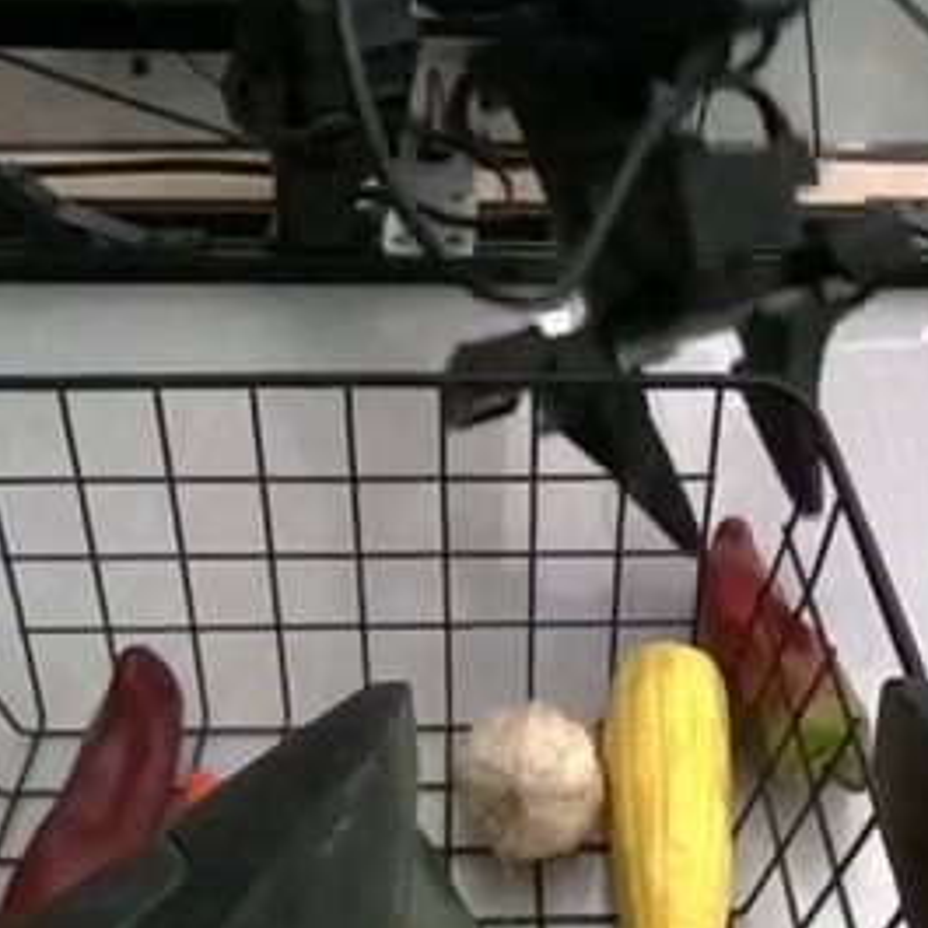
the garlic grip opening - 0.044 meters.
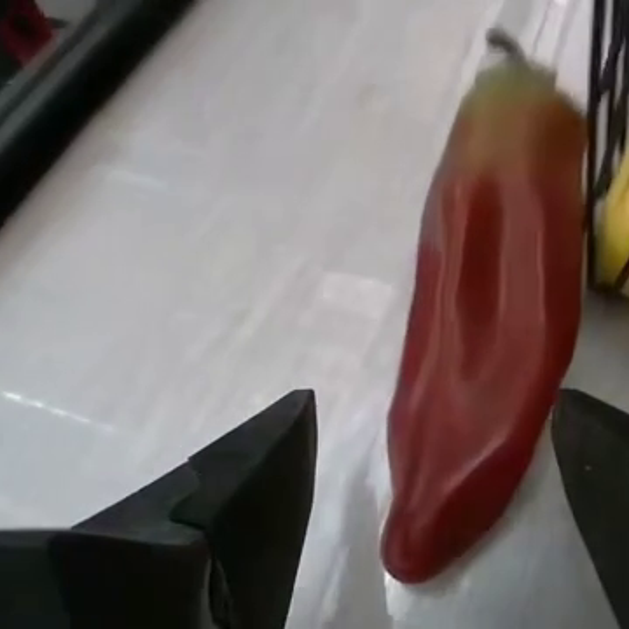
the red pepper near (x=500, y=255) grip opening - 0.037 meters.
